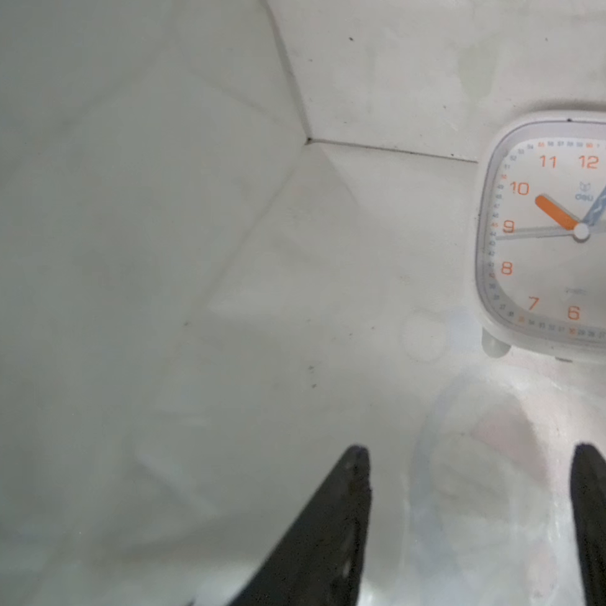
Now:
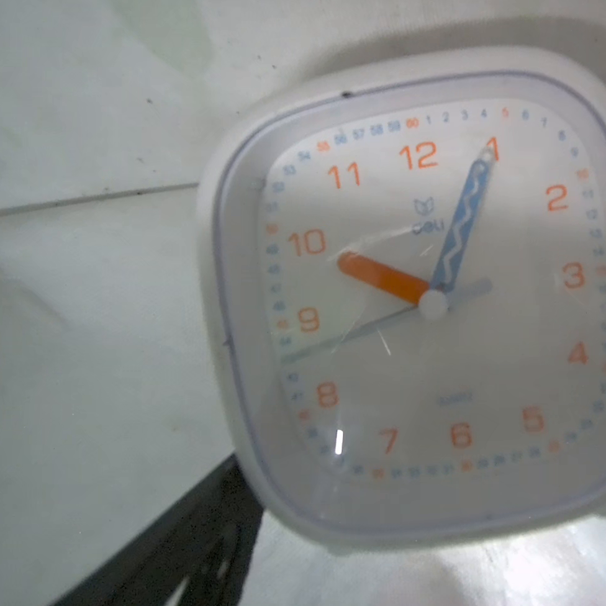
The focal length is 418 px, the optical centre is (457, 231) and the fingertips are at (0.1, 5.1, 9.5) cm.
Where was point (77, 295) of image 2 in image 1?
[366, 194]
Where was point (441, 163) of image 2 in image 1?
[599, 168]
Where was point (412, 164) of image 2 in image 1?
[584, 164]
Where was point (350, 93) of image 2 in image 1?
[570, 120]
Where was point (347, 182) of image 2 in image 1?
[548, 165]
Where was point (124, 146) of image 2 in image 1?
[418, 126]
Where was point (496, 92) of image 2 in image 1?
out of view
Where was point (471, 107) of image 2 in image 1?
out of view
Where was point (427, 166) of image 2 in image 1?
[591, 167]
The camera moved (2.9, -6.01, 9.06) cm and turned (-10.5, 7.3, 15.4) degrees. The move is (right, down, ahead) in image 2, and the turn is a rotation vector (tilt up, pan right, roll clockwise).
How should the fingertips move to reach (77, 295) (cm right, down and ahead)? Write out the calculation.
Same point in image 1: (366, 194)
Lens distortion: small
Corrected for the turn = (366, 194) rotated by (10.5, -7.3, -15.4) degrees = (287, 148)
Shift in x = 287 - 77 = 210 px
Pixels from centre = 287 - 457 = -170 px
Depth = (focal length * move right - pixels from centre * move ahead) / shift = (418 * 2.9 - (-170) * 9.06) / 210 = (1212.2 - (-1540.2)) / 210 = 2752.4 / 210 = 13.1 cm
Right of the camera = (x - centre x) * depth / focal length = (77 - 457) * 13.1 / 418 = -11.9 cm
Down from the camera = (y - centre y) * depth / focal length = (295 - 231) * 13.1 / 418 = 2.0 cm
From the fingertips = (right, down, depth) - fingertips = (-11.9, 2.0, 13.1) - (0.1, 5.1, 9.5) = (-12.0, -3.1, 3.6) cm
Between the fingers? no
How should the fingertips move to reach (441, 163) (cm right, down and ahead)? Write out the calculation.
Same point in image 1: (599, 168)
Lens distortion: small
Corrected for the turn = (599, 168) rotated by (10.5, -7.3, -15.4) degrees = (516, 61)
Shift in y = 61 - 163 = -102 px
Pixels from centre = 61 - 231 = -170 px
Depth = (focal length * move down - pixels from centre * move ahead) / shift = (418 * (-6.01) - (-170) * 9.06) / (-102) = (-2512.18 - (-1540.2)) / (-102) = -971.98 / (-102) = 9.5 cm
Right of the camera = (x - centre x) * depth / focal length = (441 - 457) * 9.5 / 418 = -0.4 cm
Down from the camera = (y - centre y) * depth / focal length = (163 - 231) * 9.5 / 418 = -1.5 cm
From the fingertips = (right, down, depth) - fingertips = (-0.4, -1.5, 9.5) - (0.1, 5.1, 9.5) = (-0.5, -6.6, 0.0) cm
Between the fingers? no
